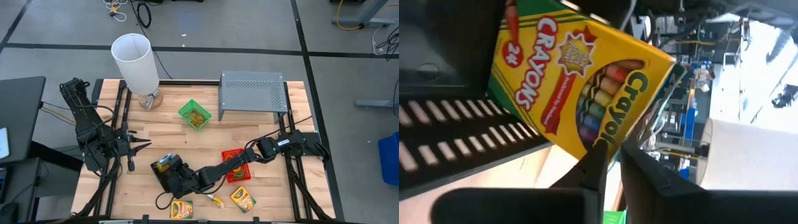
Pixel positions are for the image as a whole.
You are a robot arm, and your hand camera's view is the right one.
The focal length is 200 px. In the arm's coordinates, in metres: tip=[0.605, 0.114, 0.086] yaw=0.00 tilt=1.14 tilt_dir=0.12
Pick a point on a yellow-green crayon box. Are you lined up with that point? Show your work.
Yellow-green crayon box: at (580, 87)
Going straight down, the gripper lands at: (574, 139)
Offset right in the image ≈ 0.003 m
Offset up in the image ≈ 0.030 m
Image right, in the arm's axes = (cos(yaw), sin(yaw)) = (cos(0.00), sin(0.00)) = (1.000, 0.000)
Image up, in the arm's axes = (-sin(yaw), cos(yaw)) = (0.000, 1.000)
Move = offset right × image right + offset up × image up = 0.003 × (1.000, 0.000) + 0.030 × (0.000, 1.000) = (0.003, 0.030) m
Goal = tip + move = (0.605, 0.114) + (0.003, 0.030) = (0.608, 0.144) m
Distance to move = √(0.003² + 0.030²) = 0.030 m
Lined up (within 0.02 m)? 0.030 ≥ 0.02, so no
